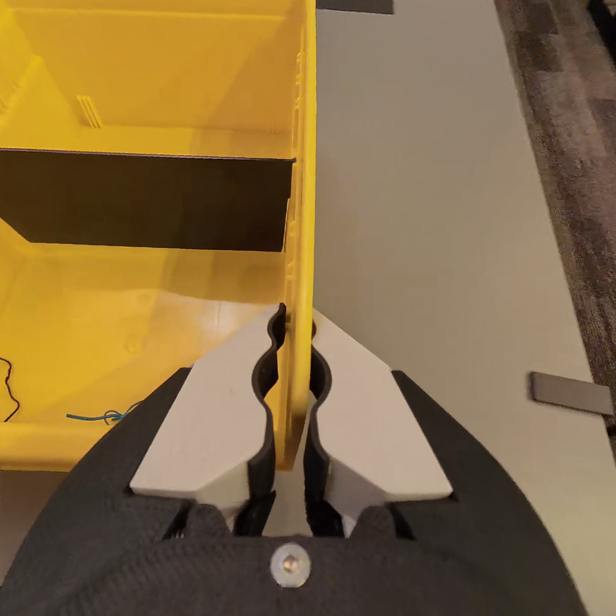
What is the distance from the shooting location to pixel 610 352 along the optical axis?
99.8cm

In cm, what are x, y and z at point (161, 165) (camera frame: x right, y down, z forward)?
(-7.7, -7.3, 17.5)

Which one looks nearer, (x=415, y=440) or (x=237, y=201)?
(x=415, y=440)

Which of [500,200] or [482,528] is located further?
[500,200]

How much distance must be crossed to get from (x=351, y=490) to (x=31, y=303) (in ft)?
0.781

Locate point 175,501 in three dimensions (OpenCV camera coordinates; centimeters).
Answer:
(-2.5, 3.7, 5.7)

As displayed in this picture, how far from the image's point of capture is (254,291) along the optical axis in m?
0.220

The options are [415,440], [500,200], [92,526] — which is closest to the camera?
[92,526]

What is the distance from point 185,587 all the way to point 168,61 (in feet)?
1.035

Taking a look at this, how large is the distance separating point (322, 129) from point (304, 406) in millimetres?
286

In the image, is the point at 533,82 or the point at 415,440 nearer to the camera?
the point at 415,440

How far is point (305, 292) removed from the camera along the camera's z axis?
11.3 centimetres

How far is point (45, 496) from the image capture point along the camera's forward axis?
0.521ft

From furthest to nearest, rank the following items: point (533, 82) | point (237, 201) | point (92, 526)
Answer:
1. point (533, 82)
2. point (237, 201)
3. point (92, 526)

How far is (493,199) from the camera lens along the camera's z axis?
282 millimetres

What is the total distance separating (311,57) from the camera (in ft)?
0.565

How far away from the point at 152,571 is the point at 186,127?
32.1cm

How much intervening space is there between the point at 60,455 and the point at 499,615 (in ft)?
0.470

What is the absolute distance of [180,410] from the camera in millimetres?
77

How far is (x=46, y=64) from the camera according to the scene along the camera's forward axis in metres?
0.250

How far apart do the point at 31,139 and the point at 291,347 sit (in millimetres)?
260

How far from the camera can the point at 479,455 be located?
7.1cm

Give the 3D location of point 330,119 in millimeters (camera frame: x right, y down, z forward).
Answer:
(19, -169, 323)
